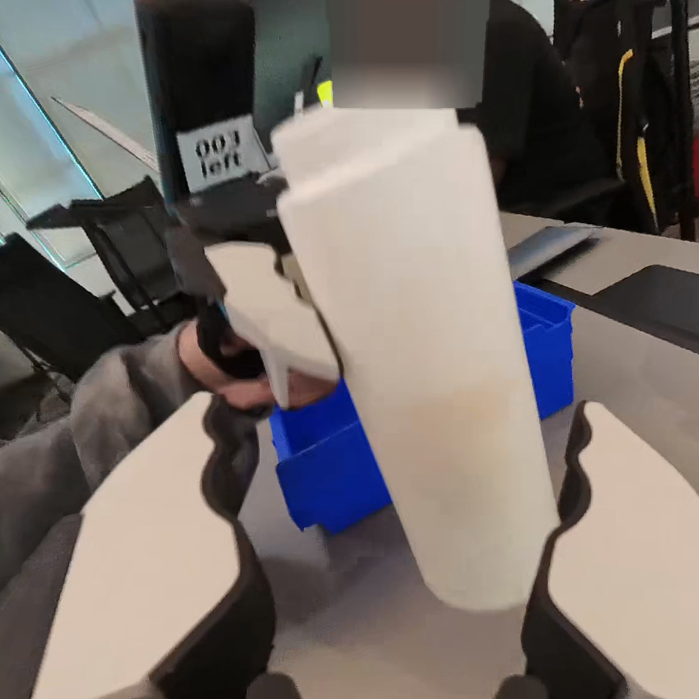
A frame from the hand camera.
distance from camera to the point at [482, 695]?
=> 9.6 in
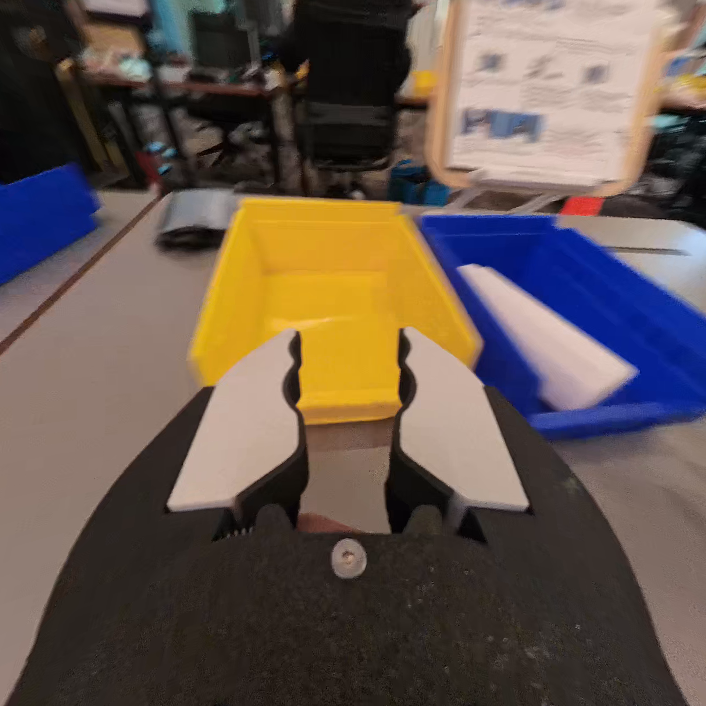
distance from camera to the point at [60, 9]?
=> 29.8 in
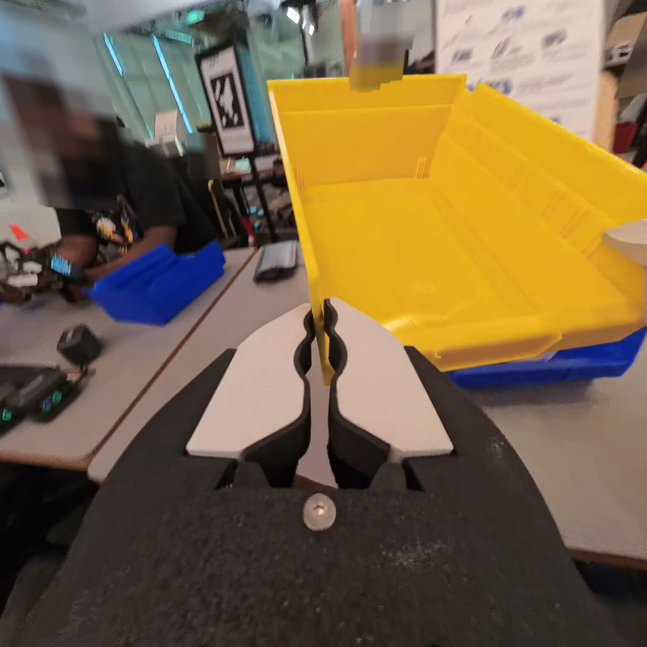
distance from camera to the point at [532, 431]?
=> 13.0 in
